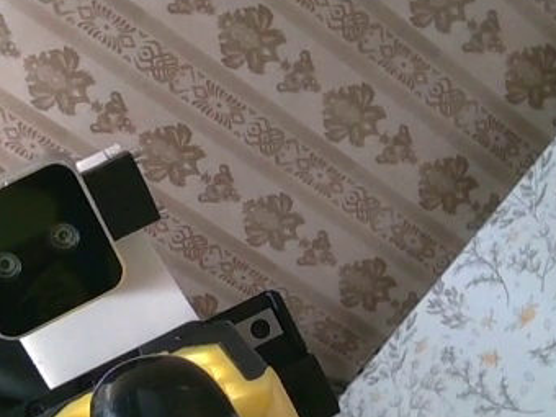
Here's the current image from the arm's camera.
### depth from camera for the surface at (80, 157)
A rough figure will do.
About 65 cm

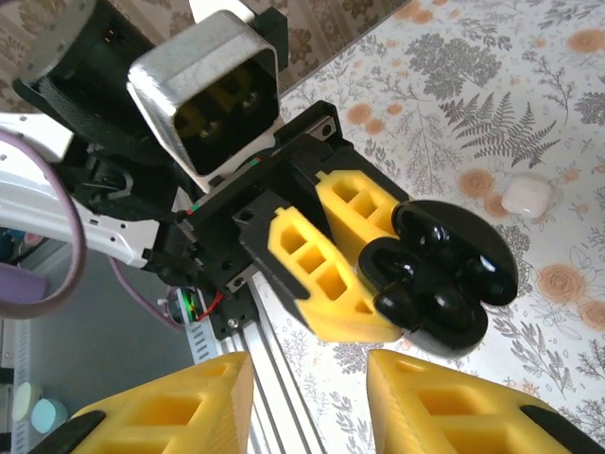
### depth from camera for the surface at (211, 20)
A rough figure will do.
About 11 cm

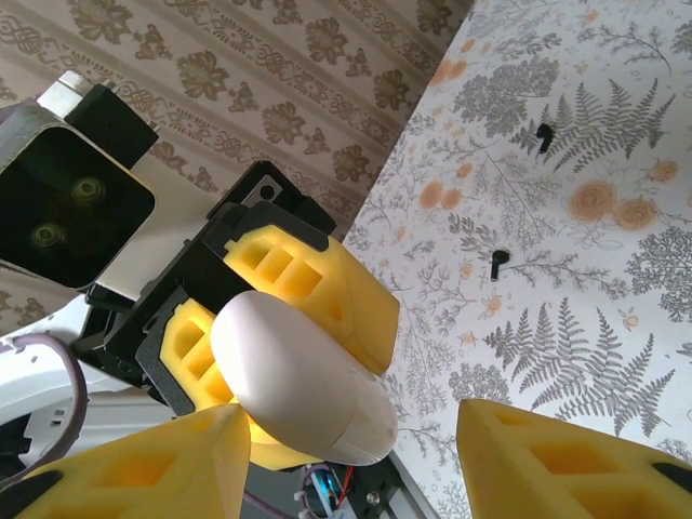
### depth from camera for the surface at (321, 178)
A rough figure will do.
About 73 cm

